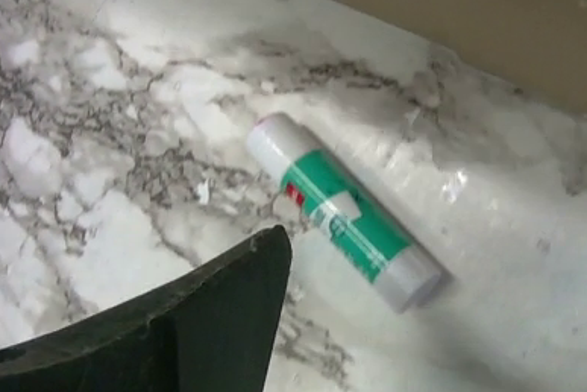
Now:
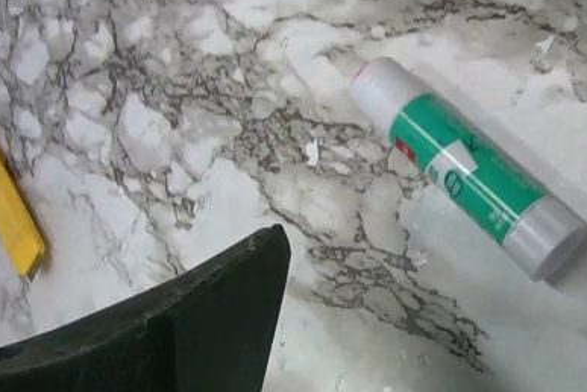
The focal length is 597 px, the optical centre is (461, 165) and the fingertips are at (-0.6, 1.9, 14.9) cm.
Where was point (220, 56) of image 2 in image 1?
[113, 91]
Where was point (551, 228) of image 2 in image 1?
[418, 271]
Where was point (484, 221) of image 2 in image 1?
[359, 262]
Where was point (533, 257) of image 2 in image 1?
[399, 295]
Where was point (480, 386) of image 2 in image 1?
out of view
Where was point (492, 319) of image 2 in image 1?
[358, 347]
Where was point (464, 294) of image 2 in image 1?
[336, 325]
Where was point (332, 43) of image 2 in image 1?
[225, 92]
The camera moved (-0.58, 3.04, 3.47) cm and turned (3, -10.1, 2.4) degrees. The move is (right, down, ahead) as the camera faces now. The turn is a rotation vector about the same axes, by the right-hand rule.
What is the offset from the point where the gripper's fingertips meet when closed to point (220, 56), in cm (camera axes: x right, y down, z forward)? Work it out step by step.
Same point in image 1: (113, 91)
Lens distortion: small
Without the rotation = (113, 91) rotated by (-3, 10.1, -2.4) degrees = (241, 139)
Shift in y = 139 - 56 = 83 px
Pixels from centre = 139 - 165 = -26 px
Depth = (focal length * move down - pixels from centre * move ahead) / shift = (597 * 3.04 - (-26) * 3.47) / 83 = (1814.88 - (-90.22)) / 83 = 1905.1 / 83 = 23.0 cm
Right of the camera = (x - centre x) * depth / focal length = (220 - 461) * 23.0 / 597 = -9.3 cm
Down from the camera = (y - centre y) * depth / focal length = (56 - 165) * 23.0 / 597 = -4.2 cm
From the fingertips = (right, down, depth) - fingertips = (-9.3, -4.2, 23.0) - (-0.6, 1.9, 14.9) = (-8.7, -6.1, 8.1) cm
Between the fingers? no
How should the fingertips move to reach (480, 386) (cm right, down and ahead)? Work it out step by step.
Same point in image 1: out of view, so can't triangulate
Depth ~ 16.6 cm
Right of the camera = (x - centre x) * depth / focal length = (480 - 461) * 16.6 / 597 = 0.5 cm
Down from the camera = (y - centre y) * depth / focal length = (386 - 165) * 16.6 / 597 = 6.1 cm
From the fingertips = (right, down, depth) - fingertips = (0.5, 6.1, 16.6) - (-0.6, 1.9, 14.9) = (1.1, 4.2, 1.7) cm
Between the fingers? no
